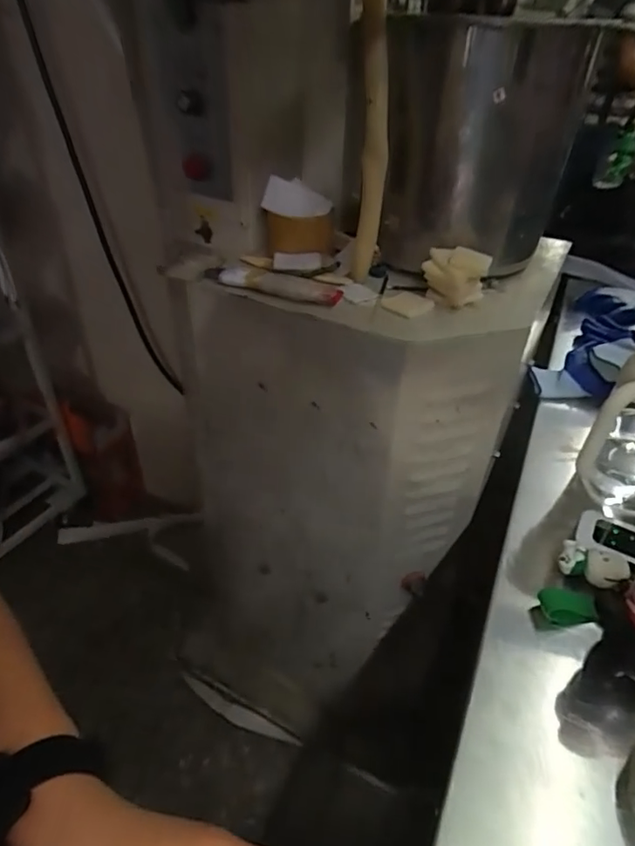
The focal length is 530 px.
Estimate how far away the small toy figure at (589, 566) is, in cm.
50.2
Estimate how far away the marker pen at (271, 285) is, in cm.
59.8
